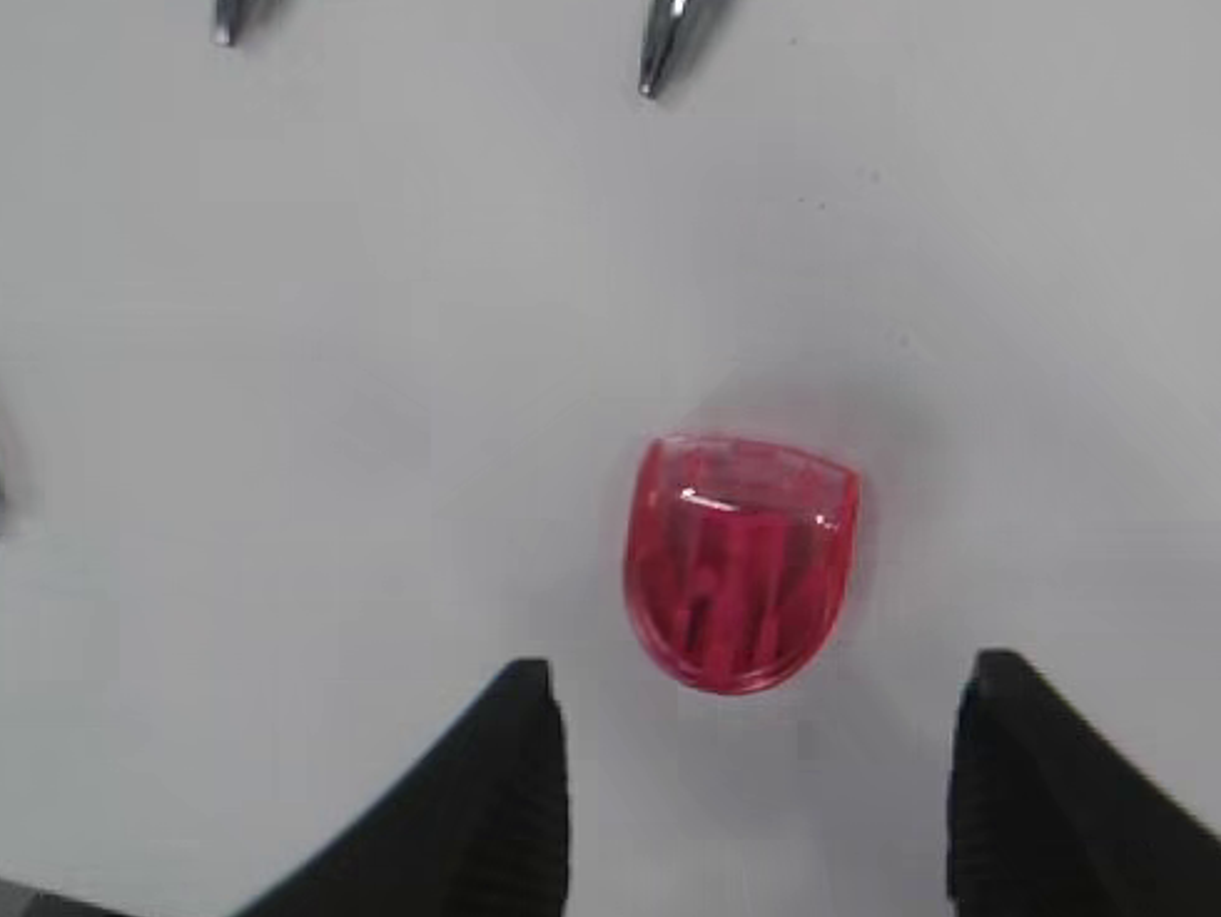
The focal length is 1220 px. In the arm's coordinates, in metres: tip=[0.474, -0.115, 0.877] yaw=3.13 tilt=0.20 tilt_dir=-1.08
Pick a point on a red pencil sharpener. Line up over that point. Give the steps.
Red pencil sharpener: at (738, 564)
Spot straight below the gripper: (787, 467)
Error right in the picture ≈ -0.007 m
Error up in the picture ≈ -0.016 m
Picture right, in the arm's axes = (cos(yaw), sin(yaw)) = (cos(3.13), sin(3.13)) = (-1.000, 0.012)
Picture up, in the arm's axes = (-sin(yaw), cos(yaw)) = (-0.012, -1.000)
Move = error right × picture right + error up × picture up = -0.007 × (-1.000, 0.012) + (-0.016) × (-0.012, -1.000) = (0.007, 0.016) m
Target = tip + move = (0.474, -0.115) + (0.007, 0.016) = (0.481, -0.099) m
Distance to move = √(0.007² + 0.016²) = 0.017 m
Lined up before the move (within 0.02 m)? 0.017 < 0.02, so yes
